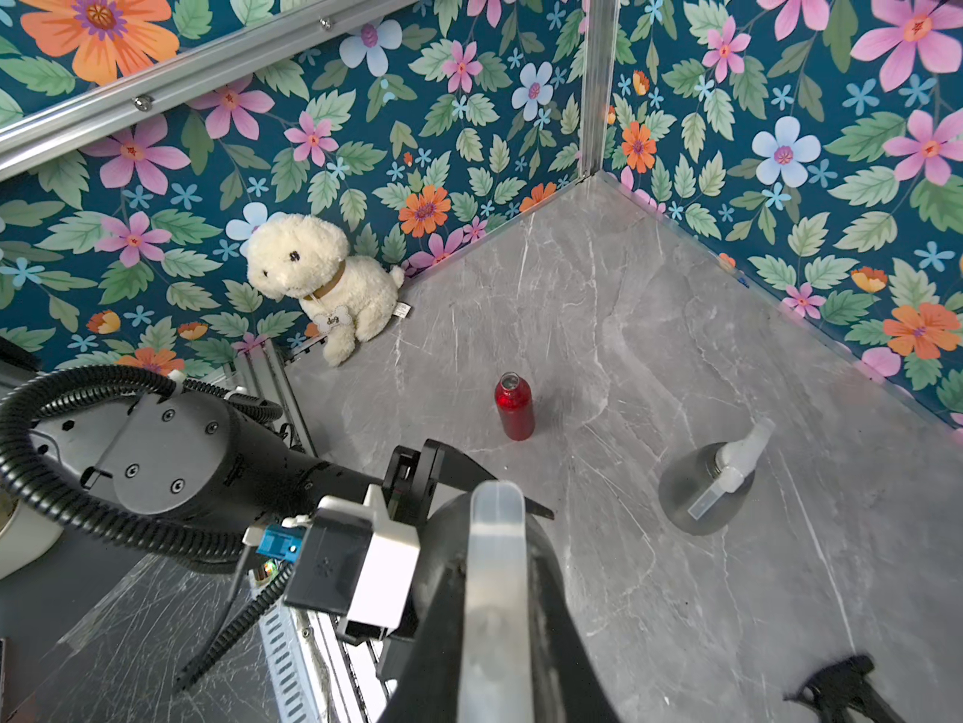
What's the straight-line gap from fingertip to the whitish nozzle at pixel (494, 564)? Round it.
2 centimetres

